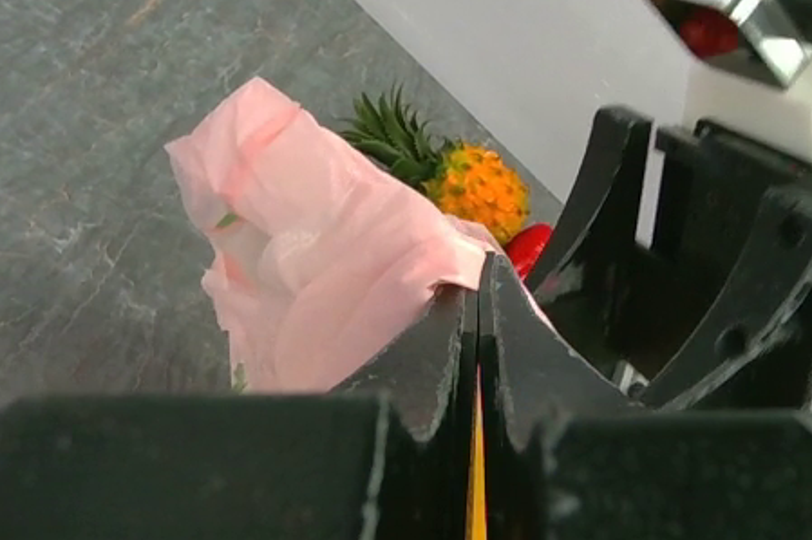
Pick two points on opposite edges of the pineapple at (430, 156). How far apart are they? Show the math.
Actual size ≈ 17.9 cm
Edge pixels: (355, 108), (525, 218)
Size in pixels = √((525 − 355)² + (218 − 108)²) = 202 px
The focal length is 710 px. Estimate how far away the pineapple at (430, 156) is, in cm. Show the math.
Depth = focal length × actual size / size in pixels = 710 × 17.9 / 202 = 62.9 cm
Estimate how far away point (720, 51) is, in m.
0.206
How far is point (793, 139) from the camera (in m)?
0.208
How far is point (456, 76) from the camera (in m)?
0.887
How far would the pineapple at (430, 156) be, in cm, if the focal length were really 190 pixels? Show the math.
Depth = focal length × actual size / size in pixels = 190 × 17.9 / 202 = 16.8 cm
